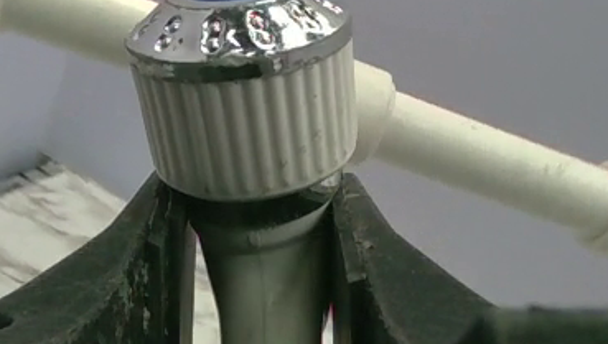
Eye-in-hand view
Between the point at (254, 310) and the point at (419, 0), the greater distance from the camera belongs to the point at (419, 0).
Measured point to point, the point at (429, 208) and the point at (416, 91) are 4.8 in apart.
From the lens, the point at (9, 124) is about 32.2 in away.
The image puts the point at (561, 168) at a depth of 9.4 in.
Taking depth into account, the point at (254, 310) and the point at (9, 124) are 30.4 in apart.
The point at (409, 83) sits 27.8 in from the camera.
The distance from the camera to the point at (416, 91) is 27.8 in.
